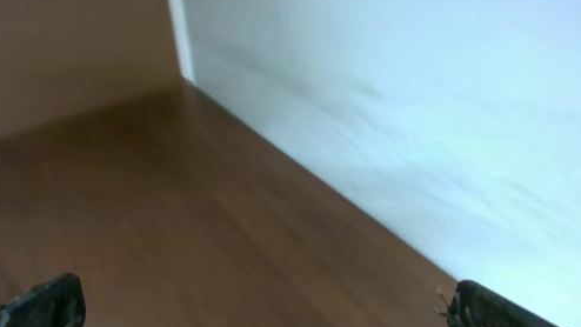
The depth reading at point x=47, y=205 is 530 millimeters.
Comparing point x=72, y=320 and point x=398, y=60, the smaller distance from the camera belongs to point x=72, y=320.
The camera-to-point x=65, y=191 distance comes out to 557 millimeters.
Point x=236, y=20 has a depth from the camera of 624 millimeters.
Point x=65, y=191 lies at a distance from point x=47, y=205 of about 34 millimeters.
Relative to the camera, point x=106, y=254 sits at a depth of 463 millimeters.
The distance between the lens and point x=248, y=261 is 460 millimeters.
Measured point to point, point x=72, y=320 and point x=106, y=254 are 423 millimeters apart.
